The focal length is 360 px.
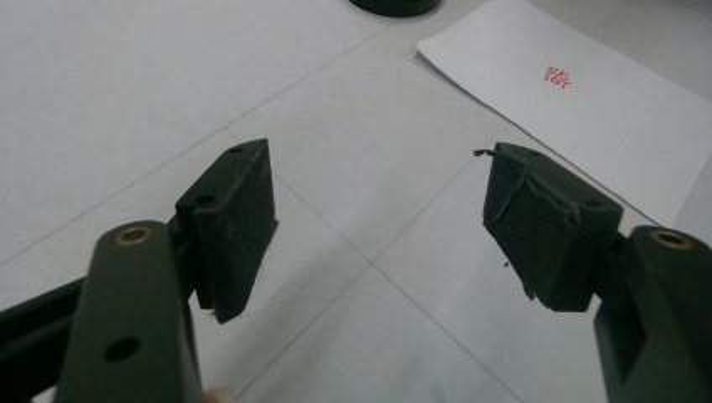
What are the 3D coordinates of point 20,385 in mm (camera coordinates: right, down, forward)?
(-52, 29, 57)

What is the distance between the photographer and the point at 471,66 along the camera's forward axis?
20.1 centimetres

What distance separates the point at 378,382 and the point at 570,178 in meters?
0.083

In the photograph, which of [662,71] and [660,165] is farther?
[662,71]

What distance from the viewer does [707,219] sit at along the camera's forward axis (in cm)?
16.3

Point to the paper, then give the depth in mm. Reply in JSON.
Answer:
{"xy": [588, 101], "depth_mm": 196}

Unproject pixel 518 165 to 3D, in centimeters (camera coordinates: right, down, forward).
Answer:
(3.9, -0.8, 8.6)

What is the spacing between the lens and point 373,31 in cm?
21.0

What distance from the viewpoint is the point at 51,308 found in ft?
0.201

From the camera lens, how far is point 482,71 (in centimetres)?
19.9

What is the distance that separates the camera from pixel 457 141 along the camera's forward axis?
0.566 ft

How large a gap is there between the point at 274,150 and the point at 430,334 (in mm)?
98

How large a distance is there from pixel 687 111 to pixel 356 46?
0.186m

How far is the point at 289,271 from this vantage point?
0.132 metres

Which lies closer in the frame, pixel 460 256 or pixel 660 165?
pixel 460 256

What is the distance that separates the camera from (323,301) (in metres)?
0.128

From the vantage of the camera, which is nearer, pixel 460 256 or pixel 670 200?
pixel 460 256

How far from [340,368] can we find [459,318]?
4.6 cm
